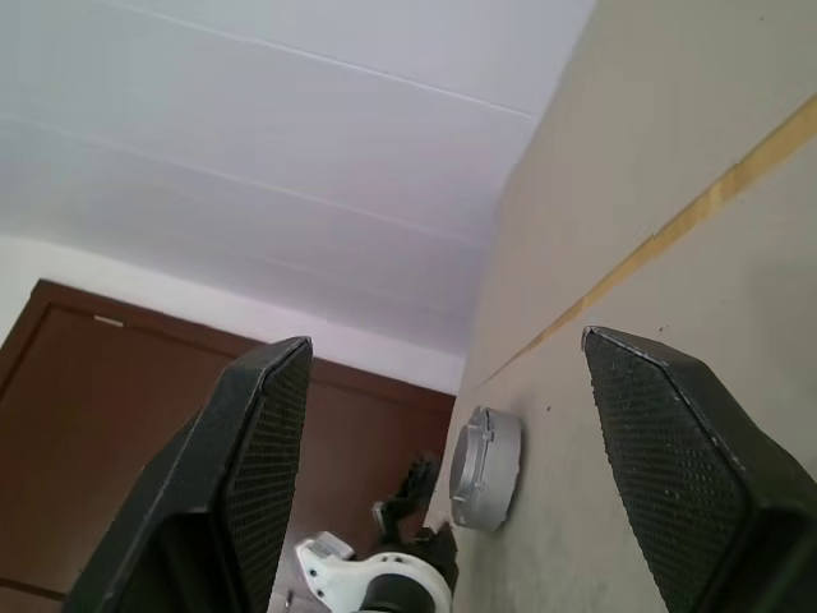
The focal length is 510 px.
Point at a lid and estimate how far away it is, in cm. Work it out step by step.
Position in the image: (488, 468)
Opposite edges: (473, 529), (497, 410)
Apparent size = √((497 - 473)² + (529 - 410)²) = 121 px
True size ≈ 8.1 cm
Depth = focal length · true size / apparent size = 510 · 8.1 / 121 = 34.1 cm
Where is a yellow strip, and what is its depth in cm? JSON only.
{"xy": [689, 211], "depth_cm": 20.2}
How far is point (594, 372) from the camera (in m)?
0.103
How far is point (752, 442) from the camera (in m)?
0.063
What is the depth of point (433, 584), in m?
0.315
